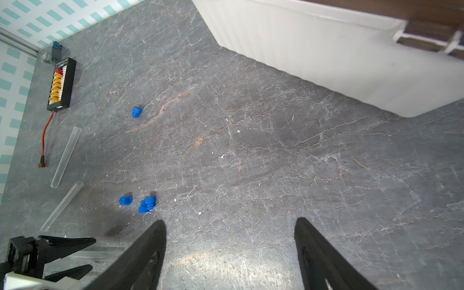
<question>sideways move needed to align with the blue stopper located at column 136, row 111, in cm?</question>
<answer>left 20.2</answer>
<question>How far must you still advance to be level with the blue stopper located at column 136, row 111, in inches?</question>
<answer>10.9</answer>
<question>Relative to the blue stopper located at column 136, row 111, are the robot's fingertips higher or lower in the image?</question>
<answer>lower</answer>
